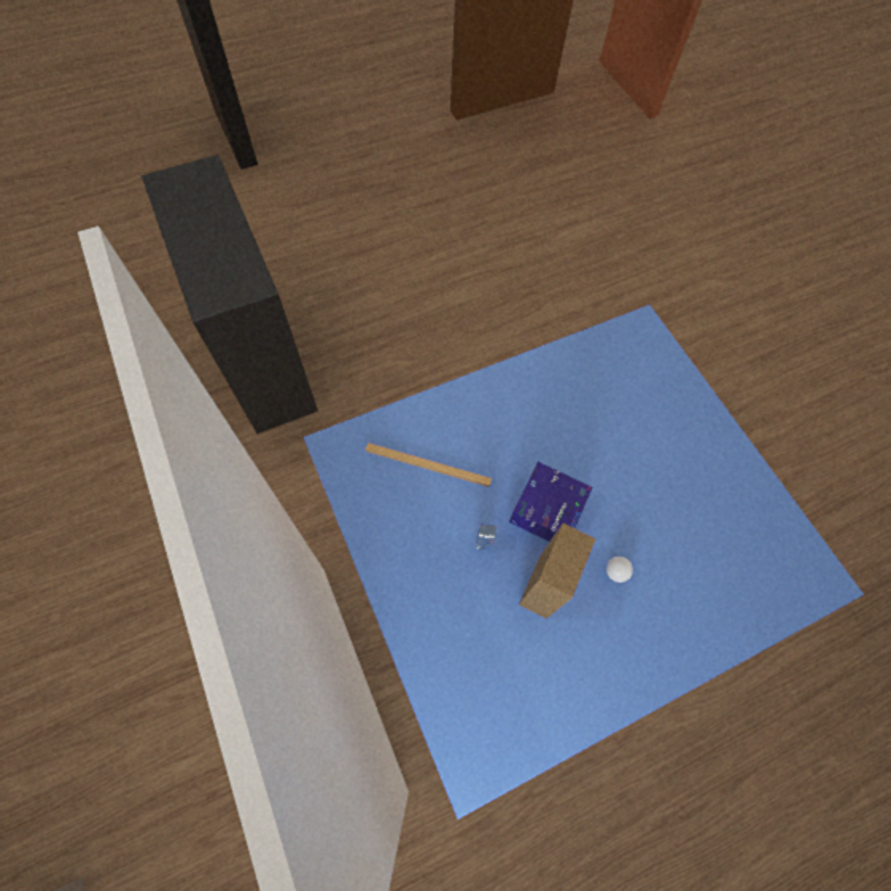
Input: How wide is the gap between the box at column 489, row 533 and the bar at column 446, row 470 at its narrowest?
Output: 9.7 centimetres
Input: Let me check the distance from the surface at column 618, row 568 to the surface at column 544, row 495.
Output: 17.0 centimetres
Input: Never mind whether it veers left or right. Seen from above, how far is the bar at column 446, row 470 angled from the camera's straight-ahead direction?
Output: 78°
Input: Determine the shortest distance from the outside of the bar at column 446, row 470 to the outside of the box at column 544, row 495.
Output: 5.9 centimetres
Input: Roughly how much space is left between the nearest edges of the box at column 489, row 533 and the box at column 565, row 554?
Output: 8.1 centimetres
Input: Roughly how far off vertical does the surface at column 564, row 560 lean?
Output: 90°
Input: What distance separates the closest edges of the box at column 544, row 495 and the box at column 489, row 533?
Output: 4.6 centimetres
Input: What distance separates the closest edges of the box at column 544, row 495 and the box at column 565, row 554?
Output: 3.1 centimetres
